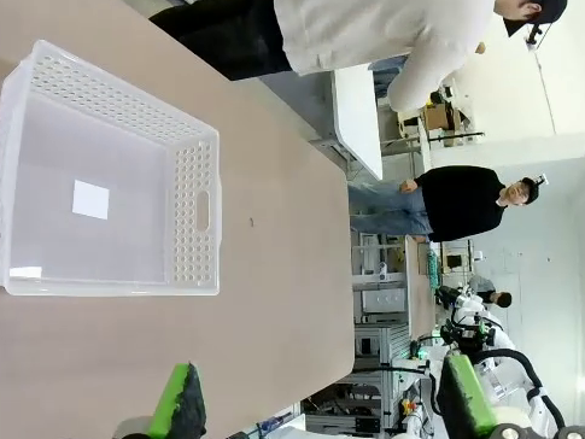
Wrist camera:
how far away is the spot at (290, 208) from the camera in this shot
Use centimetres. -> About 90.3 centimetres from the camera.
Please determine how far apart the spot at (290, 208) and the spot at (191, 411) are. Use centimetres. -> 78.6 centimetres
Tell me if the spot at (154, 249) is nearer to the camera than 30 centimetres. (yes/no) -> no
